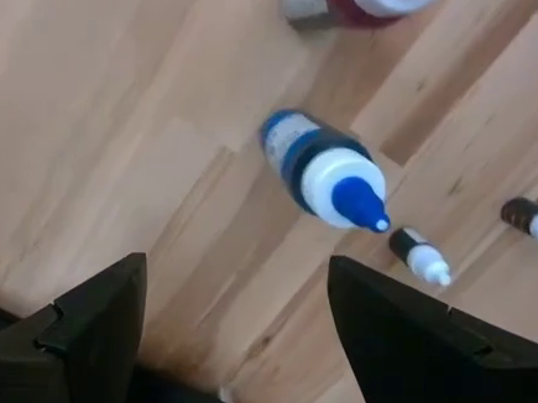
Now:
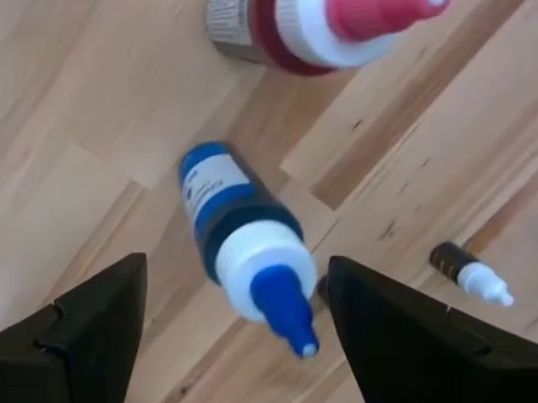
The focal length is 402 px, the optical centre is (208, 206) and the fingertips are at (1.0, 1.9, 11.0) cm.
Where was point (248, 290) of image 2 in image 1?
[330, 199]
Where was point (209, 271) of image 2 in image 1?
[300, 203]
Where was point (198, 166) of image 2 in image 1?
[277, 126]
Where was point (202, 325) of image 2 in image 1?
[284, 275]
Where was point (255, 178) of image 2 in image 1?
[328, 126]
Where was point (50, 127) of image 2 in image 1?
[156, 104]
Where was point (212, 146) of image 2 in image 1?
[288, 111]
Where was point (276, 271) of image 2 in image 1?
[351, 181]
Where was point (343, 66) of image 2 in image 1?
[402, 11]
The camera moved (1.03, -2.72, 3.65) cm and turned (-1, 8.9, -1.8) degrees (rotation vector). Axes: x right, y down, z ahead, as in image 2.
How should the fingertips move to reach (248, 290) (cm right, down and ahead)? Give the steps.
In image 1: (330, 199)
Lens distortion: small
Corrected for the turn = (330, 199) rotated by (1, -8.9, 1.8) degrees = (265, 195)
Parallax in y = 195 - 290 = -95 px
Pixels from centre = 195 - 206 = -11 px
Depth = (focal length × move down - pixels from centre × move ahead) / parallax = (402 × (-2.72) - (-11) × 3.65) / (-95) = (-1093.44 - (-40.15)) / (-95) = -1053.29 / (-95) = 11.1 cm
Right of the camera = (x - centre x) × depth / focal length = (248 - 208) × 11.1 / 402 = 1.1 cm
Down from the camera = (y - centre y) × depth / focal length = (290 - 206) × 11.1 / 402 = 2.3 cm
From the fingertips = (right, down, depth) - fingertips = (1.1, 2.3, 11.1) - (1.0, 1.9, 11.0) = (0.1, 0.4, 0.1) cm
Between the fingers? yes
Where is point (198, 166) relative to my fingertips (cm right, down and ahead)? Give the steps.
In image 1: (277, 126)
Lens distortion: small
Corrected for the turn = (277, 126) rotated by (1, -8.9, 1.8) degrees = (217, 121)
Parallax in y = 121 - 166 = -45 px
Pixels from centre = 121 - 206 = -85 px
Depth = (focal length × move down - pixels from centre × move ahead) / parallax = (402 × (-2.72) - (-85) × 3.65) / (-45) = (-1093.44 - (-310.25)) / (-45) = -783.19 / (-45) = 17.4 cm
Right of the camera = (x - centre x) × depth / focal length = (198 - 208) × 17.4 / 402 = -0.4 cm
Down from the camera = (y - centre y) × depth / focal length = (166 - 206) × 17.4 / 402 = -1.7 cm
From the fingertips = (right, down, depth) - fingertips = (-0.4, -1.7, 17.4) - (1.0, 1.9, 11.0) = (-1.4, -3.6, 6.4) cm
Between the fingers? no
